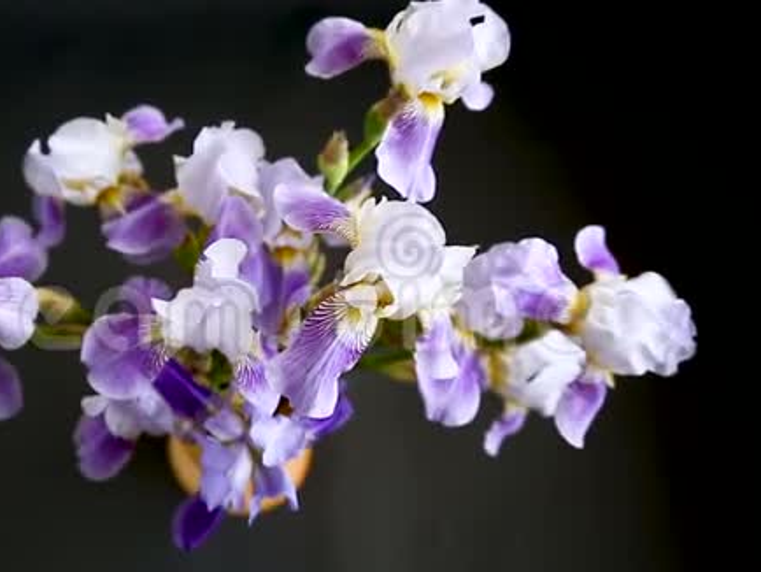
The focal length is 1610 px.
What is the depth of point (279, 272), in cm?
86.7
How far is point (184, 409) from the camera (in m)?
0.854
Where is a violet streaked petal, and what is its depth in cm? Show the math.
Pixel: (325, 351)
Edge pixels: (291, 404), (367, 286)
Size in the image = sqrt((367 - 291)^2 + (404 - 286)^2) = 140 px
Actual size: about 6.7 cm
Distance = focal length * actual size / size in the image = 1610 * 6.7 / 140 = 77.0 cm
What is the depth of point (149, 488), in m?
1.143
